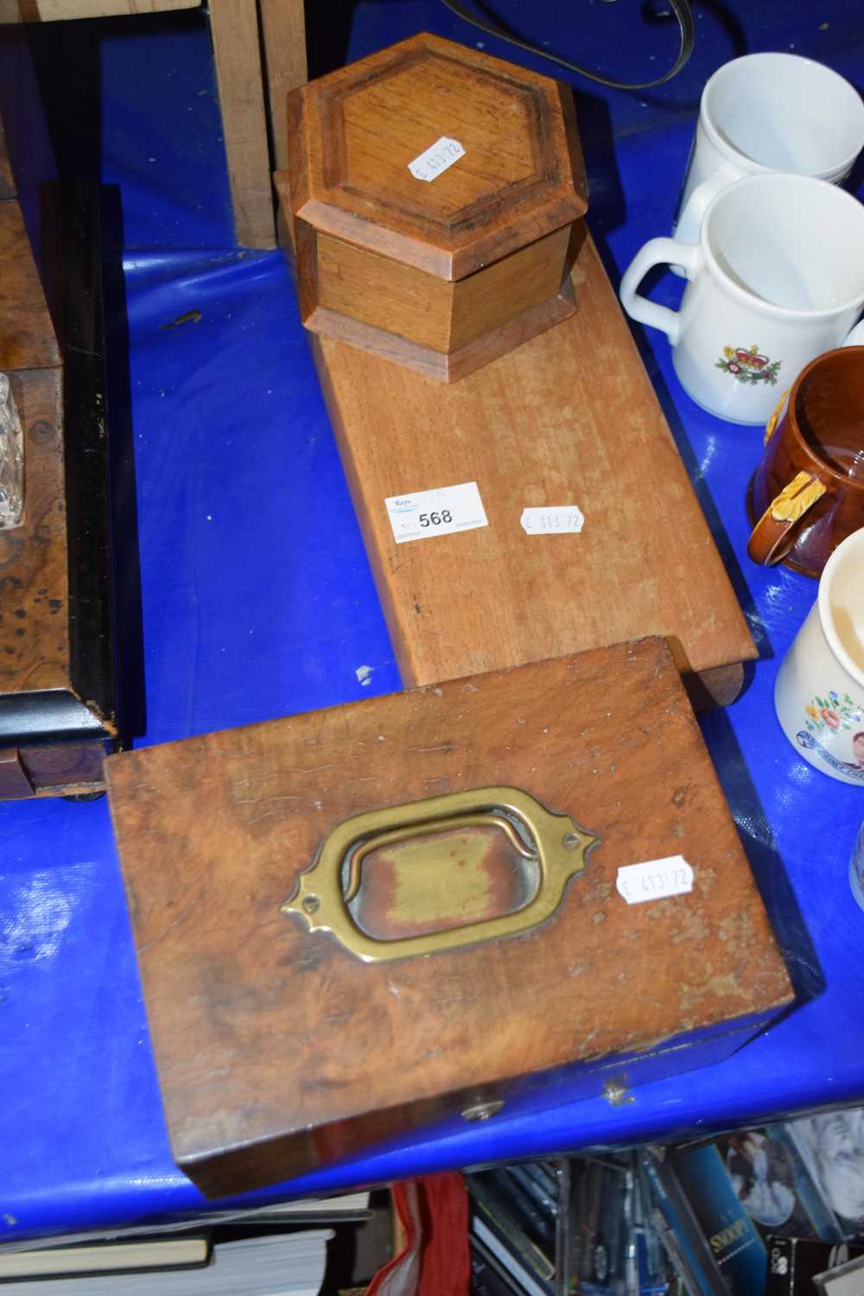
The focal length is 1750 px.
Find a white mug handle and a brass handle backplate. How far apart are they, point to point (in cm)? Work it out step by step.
White mug handle: at (641, 269), depth ~ 88.6 cm
Brass handle backplate: at (427, 821), depth ~ 71.3 cm
Difference across the image ~ 28.5 cm
Depth difference = 88.6 - 71.3 = 17.3 cm
Total distance = sqrt(difference across the image**2 + depth difference**2) = sqrt(28.5**2 + 17.3**2) = 33.3 cm
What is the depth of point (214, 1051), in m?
0.677
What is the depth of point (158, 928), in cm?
69.3
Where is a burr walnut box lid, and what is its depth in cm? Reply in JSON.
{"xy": [434, 909], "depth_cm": 70.4}
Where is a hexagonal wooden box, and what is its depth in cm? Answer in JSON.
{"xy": [436, 212], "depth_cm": 79.4}
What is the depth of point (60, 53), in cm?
99.5
